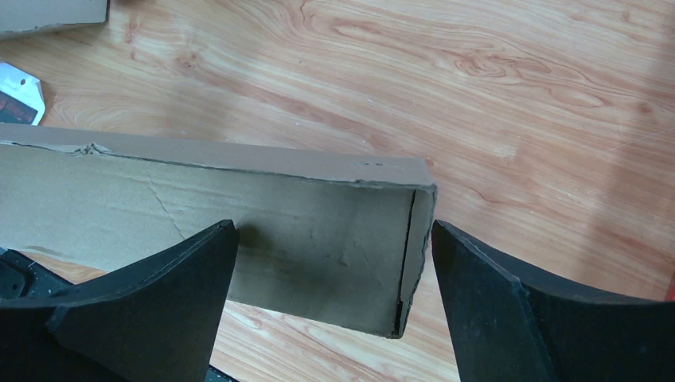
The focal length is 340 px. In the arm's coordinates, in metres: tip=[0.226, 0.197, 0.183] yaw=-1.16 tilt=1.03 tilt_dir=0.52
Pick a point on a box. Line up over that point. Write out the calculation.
Box: pixel (108, 195)
Where the gripper would land: (320, 230)
Offset right in the image: about -0.099 m
Offset up in the image: about 0.017 m
Image right, in the arm's axes = (cos(yaw), sin(yaw)) = (cos(-1.16), sin(-1.16)) = (0.399, -0.917)
Image up, in the arm's axes = (-sin(yaw), cos(yaw)) = (0.917, 0.399)
Move = offset right * image right + offset up * image up = -0.099 * (0.399, -0.917) + 0.017 * (0.917, 0.399) = (-0.024, 0.098) m
New position = tip + move = (0.226, 0.197) + (-0.024, 0.098) = (0.202, 0.295) m
Length of the move = sqrt((-0.024)^2 + 0.098^2) = 0.101 m
Lined up to begin with (within 0.02 m)? 0.101 >= 0.02, so no
